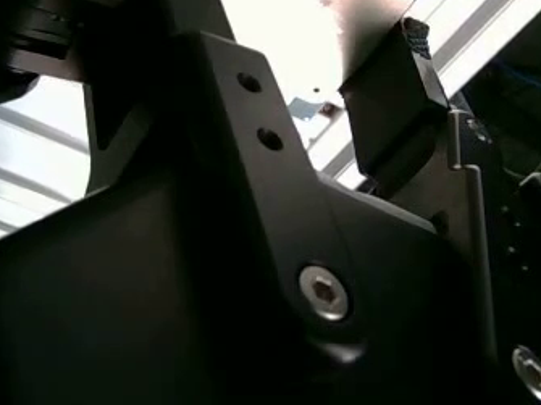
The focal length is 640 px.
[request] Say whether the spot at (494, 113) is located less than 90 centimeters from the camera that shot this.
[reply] no
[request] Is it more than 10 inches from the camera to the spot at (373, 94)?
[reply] no
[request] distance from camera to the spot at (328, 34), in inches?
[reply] 6.1
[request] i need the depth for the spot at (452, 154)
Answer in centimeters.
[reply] 12.0
